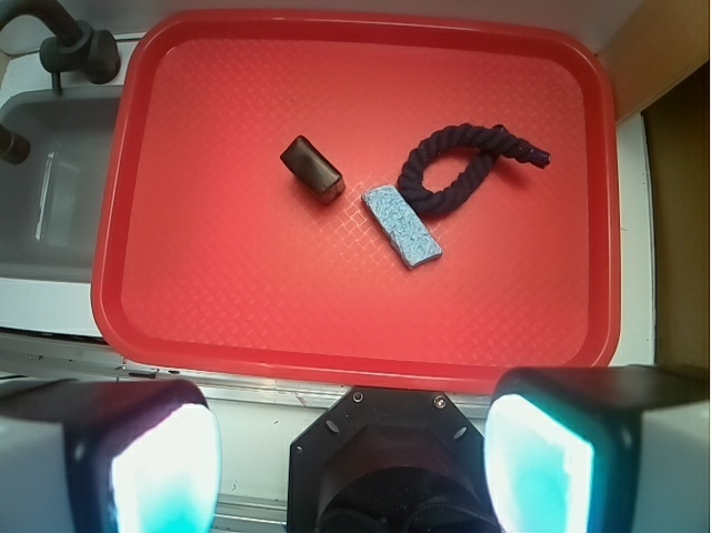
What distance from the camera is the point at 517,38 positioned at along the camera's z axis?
0.30 m

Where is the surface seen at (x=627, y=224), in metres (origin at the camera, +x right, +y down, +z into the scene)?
(0.237, -0.039, 0.285)

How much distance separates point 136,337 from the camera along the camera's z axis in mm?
304

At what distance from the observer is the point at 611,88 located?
0.29m

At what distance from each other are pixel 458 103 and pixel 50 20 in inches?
14.77

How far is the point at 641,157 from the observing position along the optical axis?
0.954ft

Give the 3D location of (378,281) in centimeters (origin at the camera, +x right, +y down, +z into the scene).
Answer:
(3.2, 0.8, 29.3)

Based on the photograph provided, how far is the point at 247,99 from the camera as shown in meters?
0.32

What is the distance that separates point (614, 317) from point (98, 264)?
421 millimetres

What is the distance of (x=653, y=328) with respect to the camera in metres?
0.28

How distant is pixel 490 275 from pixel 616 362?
0.405ft

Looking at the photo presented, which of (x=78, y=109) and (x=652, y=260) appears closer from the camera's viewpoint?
(x=652, y=260)

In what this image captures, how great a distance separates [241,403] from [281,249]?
13.0 centimetres

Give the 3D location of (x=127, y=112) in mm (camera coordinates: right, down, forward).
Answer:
(-193, -146, 323)

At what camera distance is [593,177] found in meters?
0.28

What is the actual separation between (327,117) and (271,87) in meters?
0.06

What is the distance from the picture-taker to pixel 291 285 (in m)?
0.30

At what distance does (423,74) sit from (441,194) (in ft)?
0.38

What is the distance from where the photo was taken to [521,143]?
266mm

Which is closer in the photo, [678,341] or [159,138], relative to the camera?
[678,341]
